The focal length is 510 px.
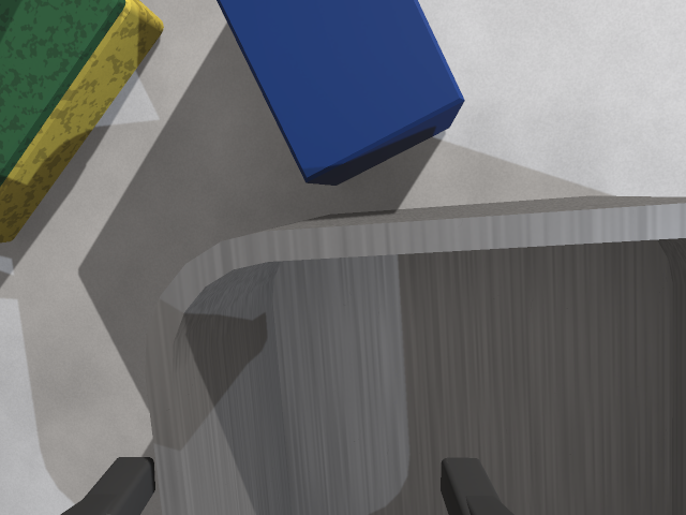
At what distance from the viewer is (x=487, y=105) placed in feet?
0.557

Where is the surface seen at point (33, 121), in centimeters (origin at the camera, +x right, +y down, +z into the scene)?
(-9.8, -4.3, 15.9)

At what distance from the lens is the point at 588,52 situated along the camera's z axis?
6.44 inches

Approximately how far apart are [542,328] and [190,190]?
134 mm

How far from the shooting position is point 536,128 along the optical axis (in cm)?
16.8

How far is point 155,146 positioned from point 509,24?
0.426ft

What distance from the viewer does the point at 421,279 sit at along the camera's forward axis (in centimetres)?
17.7

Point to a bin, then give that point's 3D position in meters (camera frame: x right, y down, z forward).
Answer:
(481,361), at (0.048, 0.036, 0.177)

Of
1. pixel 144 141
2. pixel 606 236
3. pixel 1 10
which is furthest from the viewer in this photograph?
pixel 144 141

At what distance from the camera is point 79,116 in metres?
0.176

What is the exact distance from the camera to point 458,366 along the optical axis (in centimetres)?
17.9

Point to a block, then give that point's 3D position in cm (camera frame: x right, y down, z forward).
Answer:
(346, 78), at (0.1, -4.3, 12.2)

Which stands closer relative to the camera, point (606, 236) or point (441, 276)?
point (606, 236)

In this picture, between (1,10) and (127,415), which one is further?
(127,415)

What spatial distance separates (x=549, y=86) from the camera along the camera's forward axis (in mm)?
166

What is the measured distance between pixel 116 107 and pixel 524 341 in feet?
0.555

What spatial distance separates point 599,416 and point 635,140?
0.304 feet

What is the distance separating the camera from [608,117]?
0.165 m

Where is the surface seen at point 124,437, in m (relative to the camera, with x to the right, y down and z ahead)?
(-0.088, 0.073, 0.204)
